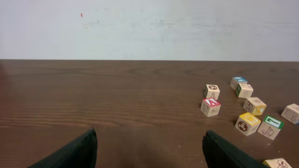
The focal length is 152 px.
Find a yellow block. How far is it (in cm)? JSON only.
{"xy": [247, 123], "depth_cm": 29.2}
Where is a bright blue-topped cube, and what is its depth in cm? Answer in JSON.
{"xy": [238, 82], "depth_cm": 41.5}
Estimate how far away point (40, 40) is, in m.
0.552
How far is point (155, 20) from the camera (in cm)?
52.4
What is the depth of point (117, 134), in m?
0.298
